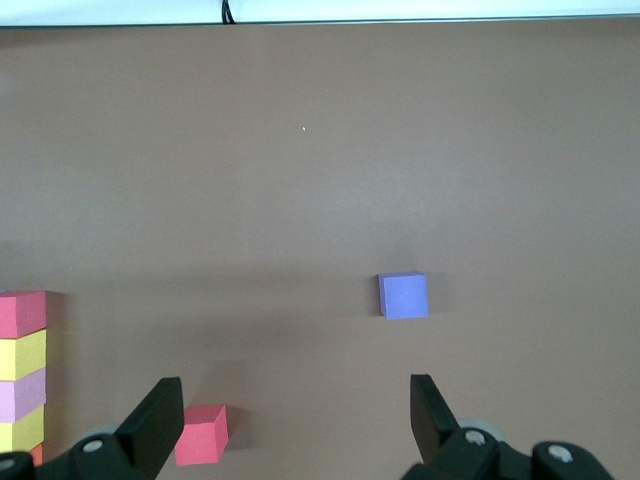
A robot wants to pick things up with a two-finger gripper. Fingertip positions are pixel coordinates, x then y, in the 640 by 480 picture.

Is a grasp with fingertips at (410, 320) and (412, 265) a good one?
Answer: Yes

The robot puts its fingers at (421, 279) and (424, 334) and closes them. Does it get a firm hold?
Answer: No

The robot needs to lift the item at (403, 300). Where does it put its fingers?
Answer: [[374, 295], [429, 292]]

